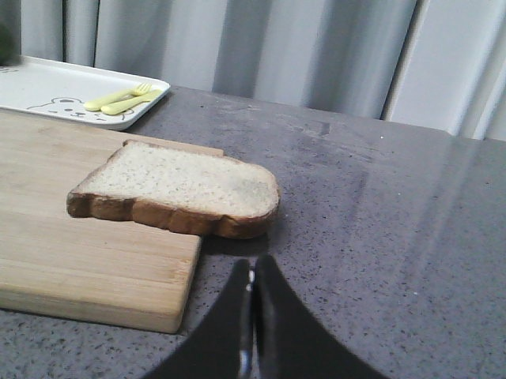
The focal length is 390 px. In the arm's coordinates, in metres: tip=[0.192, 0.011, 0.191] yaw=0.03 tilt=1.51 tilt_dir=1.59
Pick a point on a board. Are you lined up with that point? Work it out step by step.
Board: pixel (70, 260)
Where the gripper would land, going straight down: below the picture
Error right in the picture ≈ -0.095 m
Error up in the picture ≈ 0.086 m
Picture right, in the arm's axes = (cos(yaw), sin(yaw)) = (cos(0.03), sin(0.03)) = (1.000, 0.030)
Picture up, in the arm's axes = (-sin(yaw), cos(yaw)) = (-0.030, 1.000)
Move = error right · picture right + error up · picture up = -0.095 · (1.000, 0.030) + 0.086 · (-0.030, 1.000) = (-0.098, 0.083) m
Goal = tip + move = (0.192, 0.011) + (-0.098, 0.083) = (0.094, 0.094) m
Length of the move = √((-0.098)² + 0.083²) = 0.128 m
Lined up (within 0.02 m)? 0.128 ≥ 0.02, so no
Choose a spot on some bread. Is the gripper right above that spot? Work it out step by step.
Bread: pixel (179, 189)
Where the gripper would land, going straight down: below the picture
Error right in the picture ≈ -0.049 m
Error up in the picture ≈ 0.160 m
Picture right, in the arm's axes = (cos(yaw), sin(yaw)) = (cos(0.03), sin(0.03)) = (1.000, 0.030)
Picture up, in the arm's axes = (-sin(yaw), cos(yaw)) = (-0.030, 1.000)
Move = error right · picture right + error up · picture up = -0.049 · (1.000, 0.030) + 0.160 · (-0.030, 1.000) = (-0.054, 0.159) m
Goal = tip + move = (0.192, 0.011) + (-0.054, 0.159) = (0.138, 0.170) m
Length of the move = √((-0.054)² + 0.159²) = 0.168 m
Lined up (within 0.02 m)? 0.168 ≥ 0.02, so no
